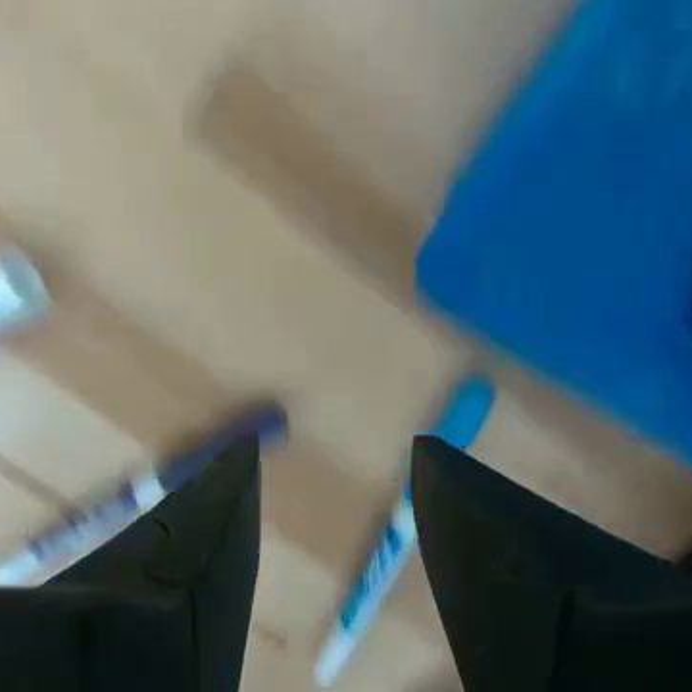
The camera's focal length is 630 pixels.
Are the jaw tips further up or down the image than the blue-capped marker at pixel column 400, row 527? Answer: up
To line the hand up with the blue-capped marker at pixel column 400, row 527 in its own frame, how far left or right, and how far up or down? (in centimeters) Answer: 3.2 to the right, 7.8 down
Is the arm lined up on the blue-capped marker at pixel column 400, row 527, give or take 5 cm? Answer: no
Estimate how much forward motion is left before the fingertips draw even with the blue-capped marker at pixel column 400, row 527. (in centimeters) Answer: 8.5
